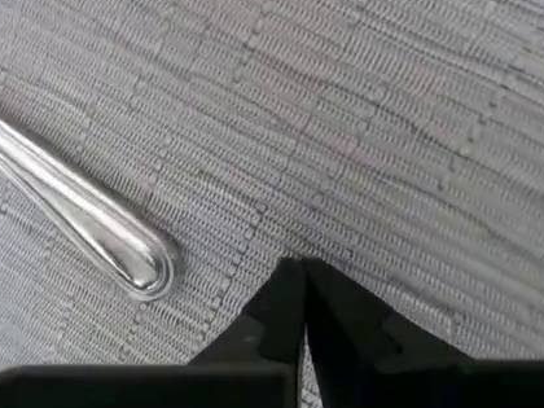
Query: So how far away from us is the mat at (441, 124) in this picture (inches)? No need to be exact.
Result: 4
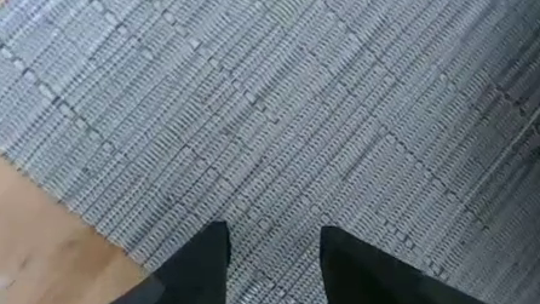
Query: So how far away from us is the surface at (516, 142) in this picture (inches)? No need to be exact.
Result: 5
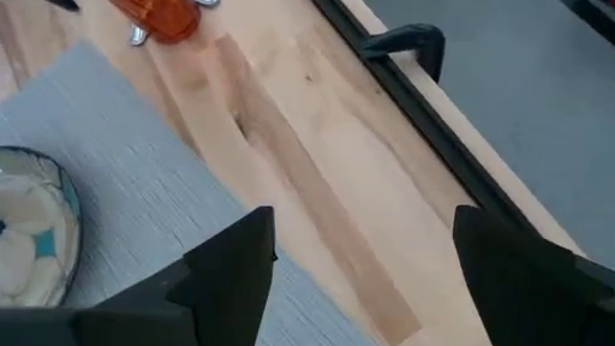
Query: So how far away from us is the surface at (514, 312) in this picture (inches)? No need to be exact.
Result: 3
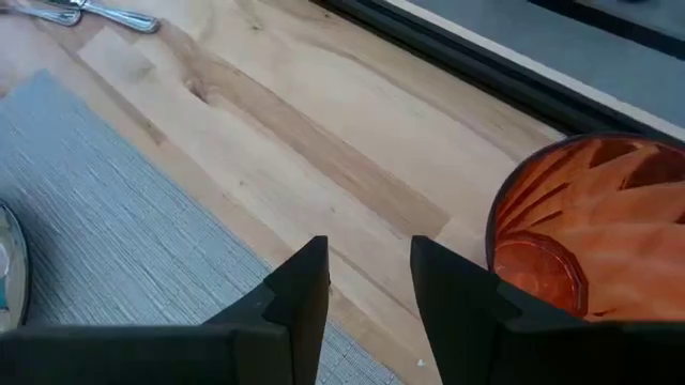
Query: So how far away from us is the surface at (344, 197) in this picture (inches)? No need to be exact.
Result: 10
